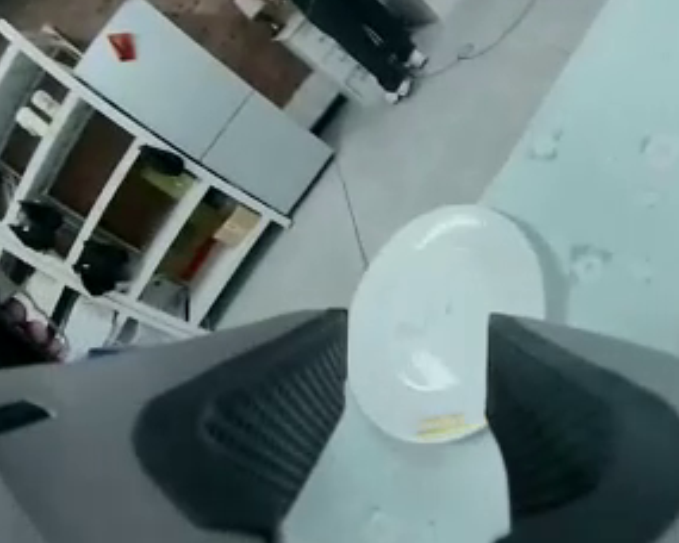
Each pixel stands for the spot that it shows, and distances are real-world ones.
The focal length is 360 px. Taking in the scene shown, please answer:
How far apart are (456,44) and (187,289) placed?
2.562 meters

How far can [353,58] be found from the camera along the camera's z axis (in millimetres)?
1799

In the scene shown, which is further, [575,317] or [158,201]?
[158,201]

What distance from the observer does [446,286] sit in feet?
0.791

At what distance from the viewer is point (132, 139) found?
2258 millimetres

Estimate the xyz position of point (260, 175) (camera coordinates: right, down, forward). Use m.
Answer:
(-0.485, -0.555, 2.133)

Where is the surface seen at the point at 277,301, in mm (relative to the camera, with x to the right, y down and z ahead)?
(-339, 167, 2087)

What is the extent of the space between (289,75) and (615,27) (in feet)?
8.548

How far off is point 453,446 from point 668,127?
0.743ft

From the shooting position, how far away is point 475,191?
1.290 metres

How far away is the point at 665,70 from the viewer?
0.145m

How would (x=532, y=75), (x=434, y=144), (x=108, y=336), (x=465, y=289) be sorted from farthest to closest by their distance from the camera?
1. (x=108, y=336)
2. (x=434, y=144)
3. (x=532, y=75)
4. (x=465, y=289)

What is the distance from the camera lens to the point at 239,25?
2.100m

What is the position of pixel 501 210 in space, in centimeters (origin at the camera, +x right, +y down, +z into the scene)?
(10.8, -3.6, 22.5)

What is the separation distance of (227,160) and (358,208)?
83.3cm

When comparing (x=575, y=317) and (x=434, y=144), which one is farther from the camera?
(x=434, y=144)

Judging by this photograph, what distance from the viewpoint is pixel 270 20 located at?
6.857ft

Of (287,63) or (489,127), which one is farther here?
(287,63)

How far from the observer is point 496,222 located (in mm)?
215

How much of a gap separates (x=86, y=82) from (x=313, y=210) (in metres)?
1.437

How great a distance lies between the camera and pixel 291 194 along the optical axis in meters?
2.273

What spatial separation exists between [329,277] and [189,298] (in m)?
1.346

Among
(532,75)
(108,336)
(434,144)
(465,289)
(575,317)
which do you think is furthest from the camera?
(108,336)
